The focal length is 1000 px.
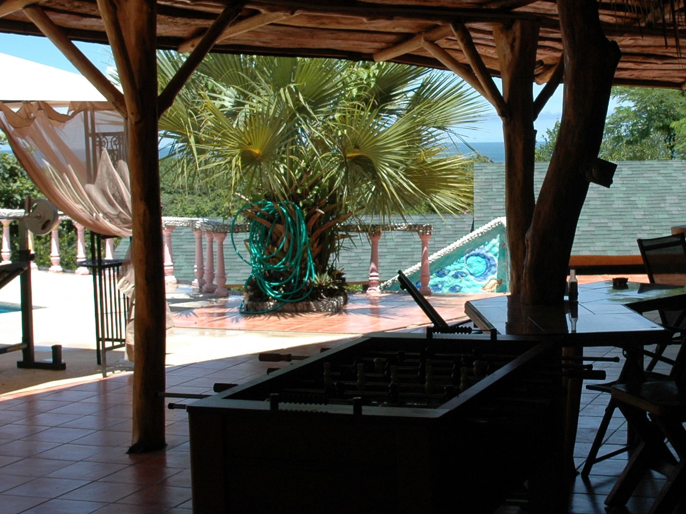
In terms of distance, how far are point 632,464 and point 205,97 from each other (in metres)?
8.71

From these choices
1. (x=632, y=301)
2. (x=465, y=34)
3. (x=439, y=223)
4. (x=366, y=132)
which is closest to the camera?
(x=632, y=301)

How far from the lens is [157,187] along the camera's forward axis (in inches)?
223

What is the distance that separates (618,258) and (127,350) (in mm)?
7687

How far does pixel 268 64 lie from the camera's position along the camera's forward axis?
12.0 metres

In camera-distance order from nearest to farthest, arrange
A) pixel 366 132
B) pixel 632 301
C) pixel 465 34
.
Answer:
pixel 632 301 < pixel 465 34 < pixel 366 132

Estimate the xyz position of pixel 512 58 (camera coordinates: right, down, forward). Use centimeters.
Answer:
(125, -147, 724)

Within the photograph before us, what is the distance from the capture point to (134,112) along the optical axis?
559cm

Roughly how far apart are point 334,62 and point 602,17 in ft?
17.0

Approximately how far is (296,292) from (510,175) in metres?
4.14

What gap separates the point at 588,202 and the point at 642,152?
1270cm

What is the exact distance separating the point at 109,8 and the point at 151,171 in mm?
886

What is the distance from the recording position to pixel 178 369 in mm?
7652

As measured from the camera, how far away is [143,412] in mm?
5510

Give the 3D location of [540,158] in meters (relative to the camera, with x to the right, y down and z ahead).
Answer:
(4.37, -2.19, 21.80)

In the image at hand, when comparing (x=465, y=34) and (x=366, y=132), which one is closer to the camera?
(x=465, y=34)

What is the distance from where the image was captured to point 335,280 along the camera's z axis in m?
11.5

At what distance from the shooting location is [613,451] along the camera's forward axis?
4.91m

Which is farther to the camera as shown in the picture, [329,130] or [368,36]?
[329,130]

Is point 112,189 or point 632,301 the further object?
point 112,189

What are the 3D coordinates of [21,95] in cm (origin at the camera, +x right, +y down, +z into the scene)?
(-228, -118, 759)

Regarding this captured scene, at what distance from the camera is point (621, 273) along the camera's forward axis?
42.9 ft

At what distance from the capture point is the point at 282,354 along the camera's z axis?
11.6ft
